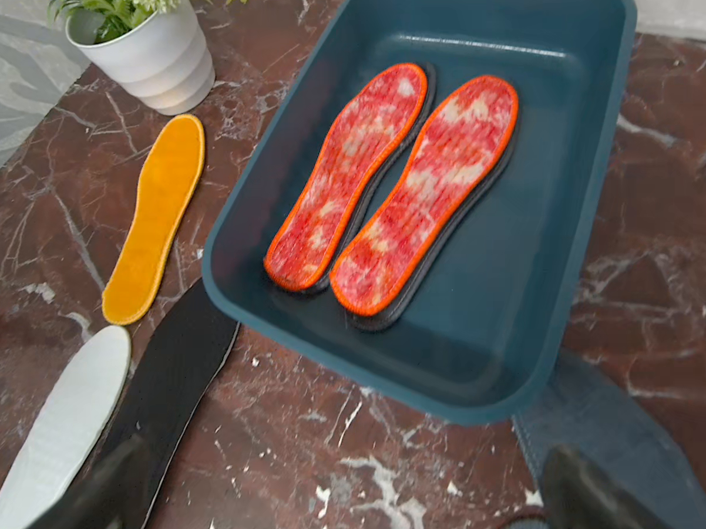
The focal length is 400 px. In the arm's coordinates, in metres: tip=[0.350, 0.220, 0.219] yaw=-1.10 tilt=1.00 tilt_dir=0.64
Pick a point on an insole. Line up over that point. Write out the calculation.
Insole: pixel (376, 121)
Going straight down, the gripper lands at: (420, 469)
Offset right in the image ≈ -0.016 m
Offset up in the image ≈ 0.272 m
Image right, in the arm's axes = (cos(yaw), sin(yaw)) = (cos(-1.10), sin(-1.10)) = (0.454, -0.891)
Image up, in the arm's axes = (-sin(yaw), cos(yaw)) = (0.891, 0.454)
Move = offset right × image right + offset up × image up = -0.016 × (0.454, -0.891) + 0.272 × (0.891, 0.454) = (0.235, 0.138) m
Goal = tip + move = (0.350, 0.220) + (0.235, 0.138) = (0.585, 0.358) m
Length of the move = √(0.235² + 0.138²) = 0.273 m
Lined up before moving (within 0.02 m)? 0.273 ≥ 0.02, so no
